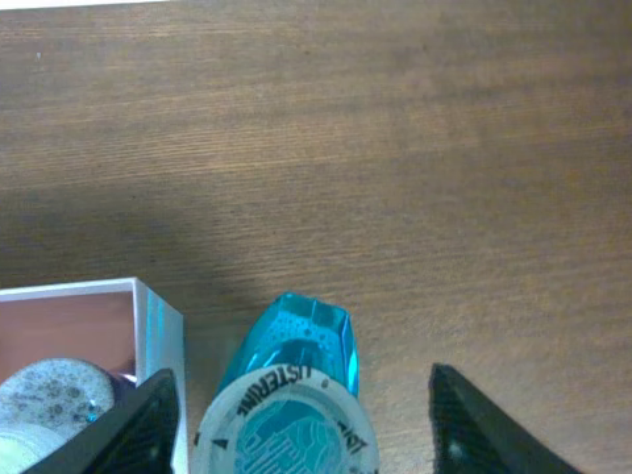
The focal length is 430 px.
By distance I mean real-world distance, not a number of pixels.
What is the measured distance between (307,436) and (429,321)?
0.194m

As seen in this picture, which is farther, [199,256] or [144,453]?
[199,256]

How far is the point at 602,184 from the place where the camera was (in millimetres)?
306

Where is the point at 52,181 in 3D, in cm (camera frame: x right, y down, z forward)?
(-16.7, -3.5, 26.0)

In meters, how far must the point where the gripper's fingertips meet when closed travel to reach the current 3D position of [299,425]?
0.016

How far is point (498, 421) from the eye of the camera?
0.230ft

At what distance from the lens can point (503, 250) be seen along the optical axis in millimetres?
280

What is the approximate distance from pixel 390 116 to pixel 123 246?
7.83 inches

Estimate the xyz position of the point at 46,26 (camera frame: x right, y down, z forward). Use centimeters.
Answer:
(-19.7, -15.3, 29.8)

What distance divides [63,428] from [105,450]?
0.280ft

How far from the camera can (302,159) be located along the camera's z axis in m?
0.285

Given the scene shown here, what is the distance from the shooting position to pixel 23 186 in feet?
0.843

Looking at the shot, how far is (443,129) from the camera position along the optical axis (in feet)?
1.003

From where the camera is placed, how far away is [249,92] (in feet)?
0.977

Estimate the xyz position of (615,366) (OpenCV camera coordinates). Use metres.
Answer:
(0.179, 0.078, 0.264)

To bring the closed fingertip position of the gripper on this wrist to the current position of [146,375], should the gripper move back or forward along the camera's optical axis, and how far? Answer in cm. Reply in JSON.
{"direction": "forward", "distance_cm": 5.7}

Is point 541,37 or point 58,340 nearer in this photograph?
point 58,340

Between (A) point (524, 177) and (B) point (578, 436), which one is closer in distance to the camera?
(B) point (578, 436)

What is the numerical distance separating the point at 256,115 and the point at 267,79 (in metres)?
0.031

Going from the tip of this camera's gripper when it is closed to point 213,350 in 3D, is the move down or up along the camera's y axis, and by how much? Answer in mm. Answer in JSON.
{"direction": "down", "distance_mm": 30}

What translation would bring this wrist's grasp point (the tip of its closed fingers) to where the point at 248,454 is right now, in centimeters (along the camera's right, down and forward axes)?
(-0.7, 0.5, -1.7)

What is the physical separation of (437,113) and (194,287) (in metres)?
0.207

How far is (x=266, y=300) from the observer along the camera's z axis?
252 mm

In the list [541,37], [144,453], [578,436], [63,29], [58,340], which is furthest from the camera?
[541,37]

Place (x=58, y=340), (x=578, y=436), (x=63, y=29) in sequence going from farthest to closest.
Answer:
(x=63, y=29) → (x=578, y=436) → (x=58, y=340)

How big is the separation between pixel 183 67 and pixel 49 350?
8.04 inches

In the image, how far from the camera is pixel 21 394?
13.0 cm
